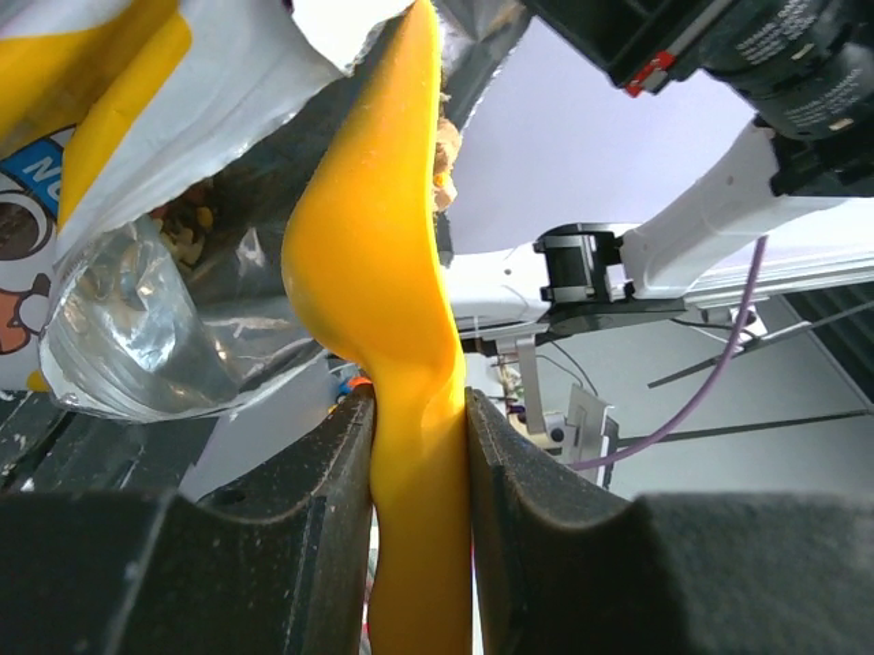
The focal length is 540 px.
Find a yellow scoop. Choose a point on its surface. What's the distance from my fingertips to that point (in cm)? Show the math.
Where the fingertips would meet: at (420, 397), depth ≈ 14.9 cm
Yellow scoop: at (389, 259), depth ≈ 12.4 cm
Forward = object depth − fingertip depth = 12.4 − 14.9 = -2.5 cm
Right of the fingertips ≈ -0.7 cm
Down from the fingertips ≈ -3.5 cm
Distance = √(forward² + right² + down²) = √((-2.5)² + (-0.7)² + (-3.5)²) = 4.4 cm
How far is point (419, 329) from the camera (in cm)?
12.5
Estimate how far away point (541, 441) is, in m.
0.918
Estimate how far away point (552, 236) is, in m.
0.496
